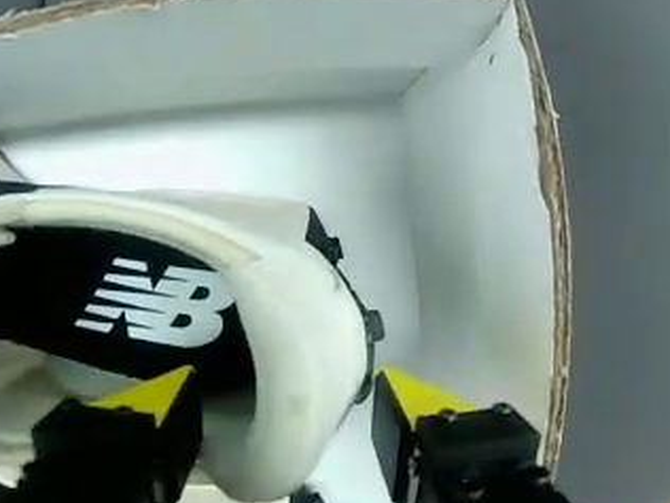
Operator: What is the depth separation between point (160, 491) and point (442, 232), the farther of the two? Answer in centimeters. Number only.
Robot: 9.1
Operator: Does the camera see the white box seen at (463, 204) from a shorter distance than point (522, 189)?
Robot: No.
Operator: How far back from the lens is point (194, 359)? Answer in centimeters. Number only.
Robot: 13.8
Operator: What's the distance from my viewpoint to point (297, 296)? Answer in centimeters. Number only.
Robot: 9.6
